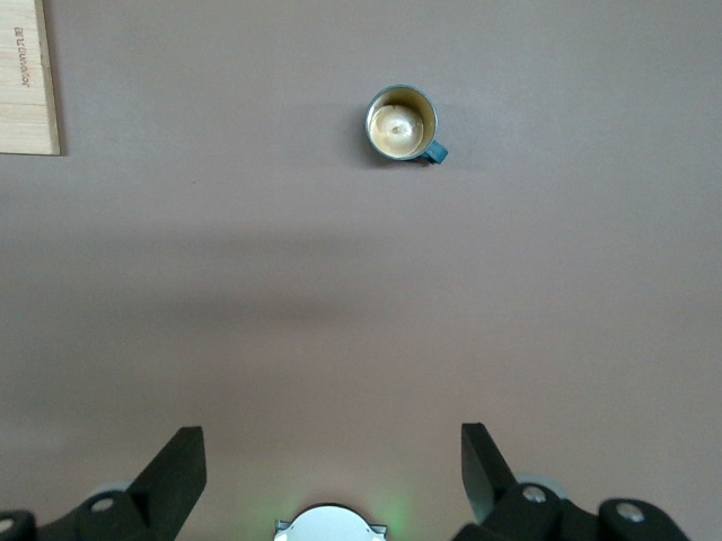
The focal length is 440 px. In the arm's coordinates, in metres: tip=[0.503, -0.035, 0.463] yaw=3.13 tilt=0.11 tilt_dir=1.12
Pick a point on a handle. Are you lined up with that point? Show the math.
Handle: pixel (434, 152)
Spot straight below the gripper: (367, 244)
Offset right in the image ≈ 0.085 m
Offset up in the image ≈ 0.121 m
Image right, in the arm's axes = (cos(yaw), sin(yaw)) = (cos(3.13), sin(3.13)) = (-1.000, 0.012)
Image up, in the arm's axes = (-sin(yaw), cos(yaw)) = (-0.012, -1.000)
Move = offset right × image right + offset up × image up = 0.085 × (-1.000, 0.012) + 0.121 × (-0.012, -1.000) = (-0.086, -0.120) m
New position = tip + move = (0.503, -0.035) + (-0.086, -0.120) = (0.417, -0.155) m
Length of the move = √((-0.086)² + (-0.120)²) = 0.148 m
Lined up (within 0.02 m)? 0.148 ≥ 0.02, so no
